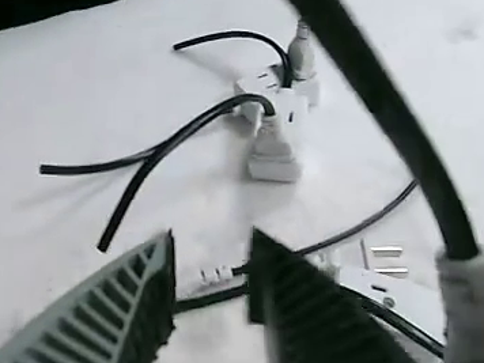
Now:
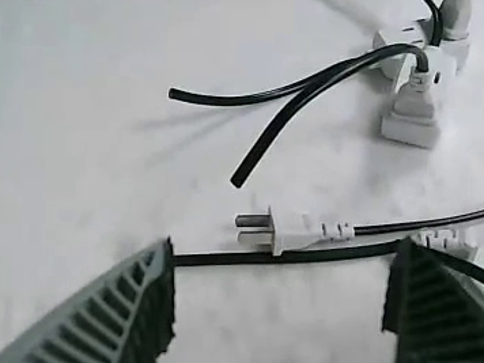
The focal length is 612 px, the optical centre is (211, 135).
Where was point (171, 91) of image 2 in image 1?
[42, 167]
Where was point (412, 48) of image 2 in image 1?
[255, 96]
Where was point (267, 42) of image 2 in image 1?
[137, 104]
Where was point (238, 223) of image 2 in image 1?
hidden
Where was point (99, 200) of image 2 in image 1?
out of view
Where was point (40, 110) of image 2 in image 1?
out of view
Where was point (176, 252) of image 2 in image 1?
hidden
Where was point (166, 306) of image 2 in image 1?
on the gripper
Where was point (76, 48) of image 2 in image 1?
out of view
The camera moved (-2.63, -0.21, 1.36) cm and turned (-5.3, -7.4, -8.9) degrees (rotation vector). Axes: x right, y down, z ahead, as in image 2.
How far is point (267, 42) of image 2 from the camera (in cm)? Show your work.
Match in image 1: (137, 104)
Lens distortion: small
Without the rotation = (137, 104) rotated by (5.3, 7.4, 8.9) degrees = (226, 42)
Parallax in x = 226 − 267 = -41 px
Pixels from centre = 226 − 211 = 15 px
Depth = (focal length × move right − pixels from centre × move ahead) ÷ parallax = (612 × (-2.63) − 15 × 1.36) ÷ (-41) = (-1609.56 − 20.4) ÷ (-41) = -1629.96 ÷ (-41) = 39.8 cm
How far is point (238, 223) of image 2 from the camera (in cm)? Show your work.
Match in image 1: hidden, so can't triangulate
Depth ≈ 29.3 cm
